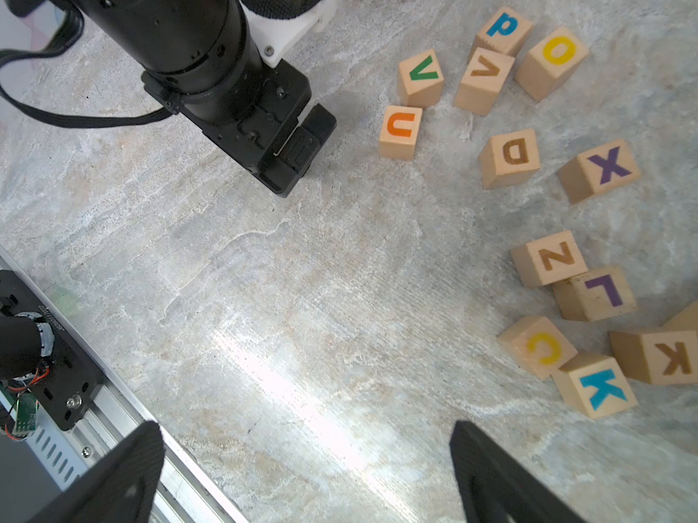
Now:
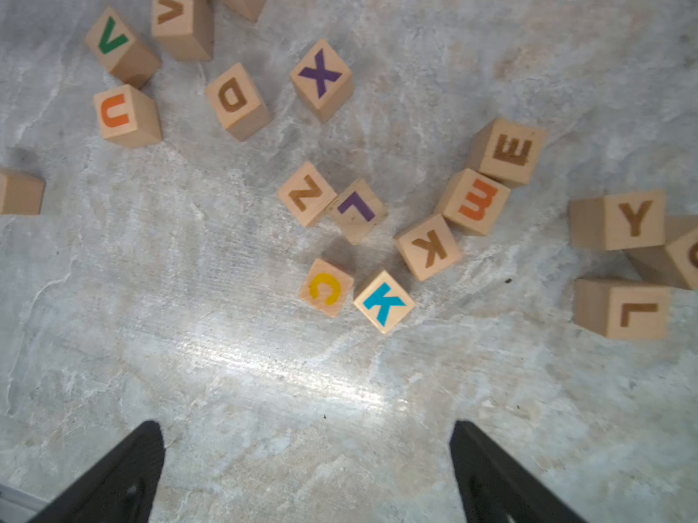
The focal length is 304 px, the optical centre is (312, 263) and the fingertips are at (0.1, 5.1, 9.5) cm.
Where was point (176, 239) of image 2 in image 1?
[387, 243]
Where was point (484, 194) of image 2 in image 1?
out of view
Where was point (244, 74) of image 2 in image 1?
[533, 139]
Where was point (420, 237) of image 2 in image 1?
[666, 343]
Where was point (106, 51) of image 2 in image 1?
[414, 78]
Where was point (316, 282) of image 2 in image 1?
[536, 338]
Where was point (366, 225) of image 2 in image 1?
[609, 309]
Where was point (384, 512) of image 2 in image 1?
out of view
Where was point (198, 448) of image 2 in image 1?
[322, 438]
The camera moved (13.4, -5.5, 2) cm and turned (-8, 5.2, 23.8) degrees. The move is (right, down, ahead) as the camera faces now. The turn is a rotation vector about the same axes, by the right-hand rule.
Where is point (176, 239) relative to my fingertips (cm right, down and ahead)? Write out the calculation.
Same point in image 1: (387, 243)
Lens distortion: small
With the camera's turn undone = (387, 243) rotated by (8, -5.2, -23.8) degrees = (337, 178)
Parallax in x = 337 - 176 = 161 px
Pixels from centre = 337 - 312 = 25 px
Depth = (focal length * move right - pixels from centre * move ahead) / parallax = (304 * 13.4 - 25 * 2) / 161 = (4073.6 - 50) / 161 = 4023.6 / 161 = 25.0 cm
Right of the camera = (x - centre x) * depth / focal length = (176 - 312) * 25.0 / 304 = -11.2 cm
Down from the camera = (y - centre y) * depth / focal length = (239 - 263) * 25.0 / 304 = -2.0 cm
Offset = (right, down, depth) - fingertips = (-11.2, -2.0, 25.0) - (0.1, 5.1, 9.5) = (-11.3, -7.1, 15.5) cm
Is that point where the fingertips would close? no
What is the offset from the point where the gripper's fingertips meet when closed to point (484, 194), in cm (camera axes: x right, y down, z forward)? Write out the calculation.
Same point in image 1: out of view, so can't triangulate
Estimated depth ≈ 18.3 cm
Right of the camera ≈ 10.4 cm
Down from the camera ≈ -3.9 cm
Offset = (right, down, depth) - fingertips = (10.4, -3.9, 18.3) - (0.1, 5.1, 9.5) = (10.3, -9.0, 8.8) cm
Is that point where the fingertips would close? no
